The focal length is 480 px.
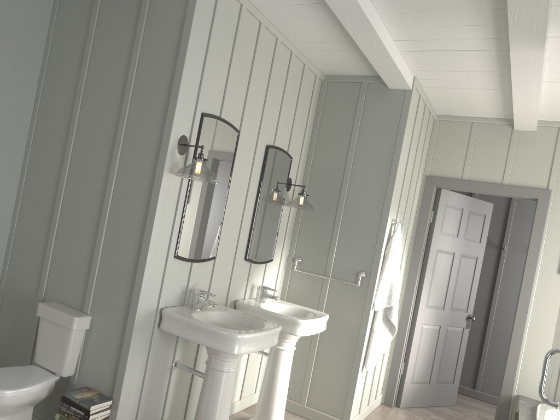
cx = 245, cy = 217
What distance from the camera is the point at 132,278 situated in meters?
2.59

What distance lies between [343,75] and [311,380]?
2.49m

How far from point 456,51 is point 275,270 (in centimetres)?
203

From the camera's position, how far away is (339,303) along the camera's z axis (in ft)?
12.5

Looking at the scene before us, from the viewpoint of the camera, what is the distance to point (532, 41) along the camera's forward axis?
2551mm

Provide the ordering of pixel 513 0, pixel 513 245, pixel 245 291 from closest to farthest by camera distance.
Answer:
1. pixel 513 0
2. pixel 245 291
3. pixel 513 245

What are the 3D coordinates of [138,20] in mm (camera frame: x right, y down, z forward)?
(-614, -1121, 2750)

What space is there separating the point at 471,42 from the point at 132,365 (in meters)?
2.72

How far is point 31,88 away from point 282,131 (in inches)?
68.4

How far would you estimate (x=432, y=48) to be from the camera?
311 centimetres

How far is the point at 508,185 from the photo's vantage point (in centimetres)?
422

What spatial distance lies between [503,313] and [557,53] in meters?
3.32

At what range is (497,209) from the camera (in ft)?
17.8

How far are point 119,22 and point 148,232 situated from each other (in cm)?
127

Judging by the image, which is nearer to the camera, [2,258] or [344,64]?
[2,258]

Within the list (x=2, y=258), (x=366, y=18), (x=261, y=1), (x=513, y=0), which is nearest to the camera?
(x=513, y=0)

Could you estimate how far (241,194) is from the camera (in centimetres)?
326

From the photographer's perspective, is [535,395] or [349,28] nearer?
[349,28]

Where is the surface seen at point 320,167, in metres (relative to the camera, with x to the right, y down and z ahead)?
(0.62, -0.42, 4.01)

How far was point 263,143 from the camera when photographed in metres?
3.40

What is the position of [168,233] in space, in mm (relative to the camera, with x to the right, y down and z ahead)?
(-428, 90, 2669)

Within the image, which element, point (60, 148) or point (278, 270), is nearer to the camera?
point (60, 148)

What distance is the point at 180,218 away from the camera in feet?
8.91
